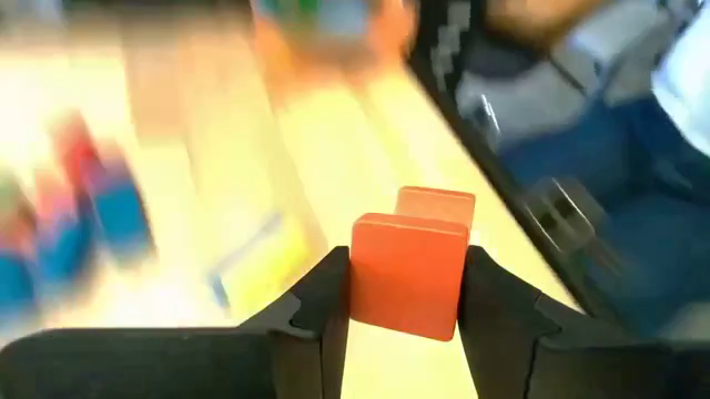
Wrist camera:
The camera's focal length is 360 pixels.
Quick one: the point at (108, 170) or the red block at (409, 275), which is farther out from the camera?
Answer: The point at (108, 170)
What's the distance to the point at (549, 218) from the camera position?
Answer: 0.33 m
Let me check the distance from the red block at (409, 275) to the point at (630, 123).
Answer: 0.91 m
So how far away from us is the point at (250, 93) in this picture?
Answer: 0.41 m
